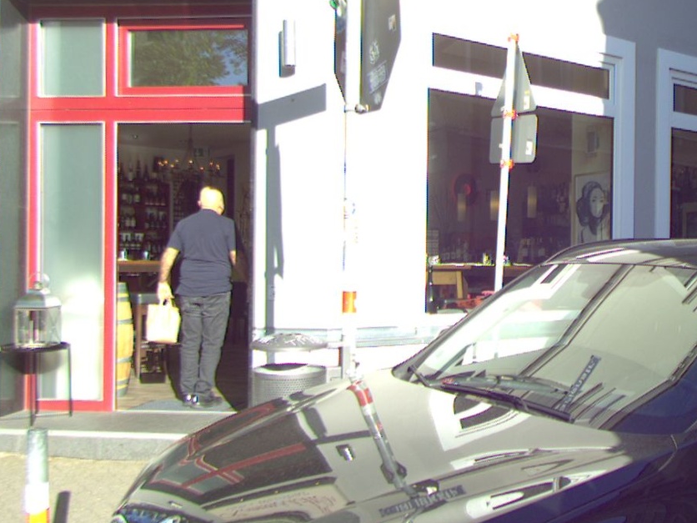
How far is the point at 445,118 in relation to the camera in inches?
458

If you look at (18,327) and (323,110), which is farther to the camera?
(18,327)

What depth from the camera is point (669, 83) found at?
301 inches

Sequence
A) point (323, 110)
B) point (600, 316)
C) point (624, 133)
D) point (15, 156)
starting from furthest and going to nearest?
point (624, 133)
point (15, 156)
point (323, 110)
point (600, 316)

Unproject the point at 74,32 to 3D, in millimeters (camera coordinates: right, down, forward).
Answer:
(-2066, -1712, 6858)

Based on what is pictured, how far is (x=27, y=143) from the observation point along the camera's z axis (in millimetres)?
6777

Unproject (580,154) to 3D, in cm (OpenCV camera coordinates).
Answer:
(231, -102, 792)

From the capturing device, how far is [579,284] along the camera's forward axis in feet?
11.2

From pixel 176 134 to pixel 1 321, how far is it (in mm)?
7957

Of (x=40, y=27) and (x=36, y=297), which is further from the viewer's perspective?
(x=40, y=27)

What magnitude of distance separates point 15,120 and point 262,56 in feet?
6.62

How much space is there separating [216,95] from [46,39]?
1469mm

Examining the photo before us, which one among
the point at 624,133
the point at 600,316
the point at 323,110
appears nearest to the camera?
the point at 600,316

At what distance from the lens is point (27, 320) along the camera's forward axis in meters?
6.70

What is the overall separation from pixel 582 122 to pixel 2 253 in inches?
202

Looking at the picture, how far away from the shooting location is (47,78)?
6.87 metres

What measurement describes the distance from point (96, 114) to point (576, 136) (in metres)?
4.33

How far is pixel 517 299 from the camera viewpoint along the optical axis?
3.57 m

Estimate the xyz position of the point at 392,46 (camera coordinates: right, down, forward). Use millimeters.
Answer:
(207, -925, 3711)

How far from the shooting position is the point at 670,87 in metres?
7.65

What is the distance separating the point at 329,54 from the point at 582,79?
10.1 feet

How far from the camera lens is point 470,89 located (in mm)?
6608

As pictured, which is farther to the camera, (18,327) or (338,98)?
(18,327)
